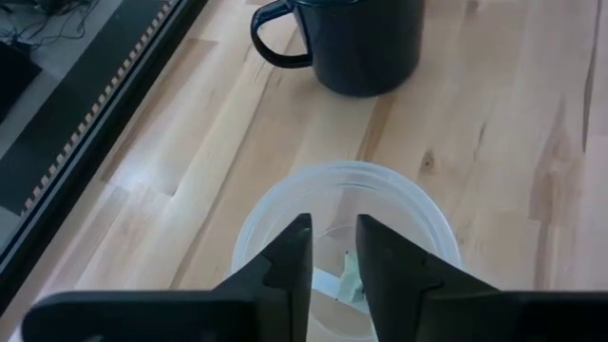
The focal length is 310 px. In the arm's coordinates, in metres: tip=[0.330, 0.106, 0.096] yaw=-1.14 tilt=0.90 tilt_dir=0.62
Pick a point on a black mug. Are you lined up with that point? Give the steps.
Black mug: at (362, 33)
Where the gripper would land if it went straight down: (360, 279)
Offset right in the picture: about 0.020 m
Offset up in the picture: about 0.126 m
Picture right, in the arm's axes = (cos(yaw), sin(yaw)) = (cos(-1.14), sin(-1.14)) = (0.418, -0.909)
Picture up, in the arm's axes = (-sin(yaw), cos(yaw)) = (0.909, 0.418)
Move = offset right * picture right + offset up * picture up = 0.020 * (0.418, -0.909) + 0.126 * (0.909, 0.418) = (0.123, 0.034) m
New position = tip + move = (0.330, 0.106) + (0.123, 0.034) = (0.453, 0.140) m
Distance to move = sqrt(0.123^2 + 0.034^2) = 0.128 m
Lined up (within 0.02 m)? 0.128 >= 0.02, so no
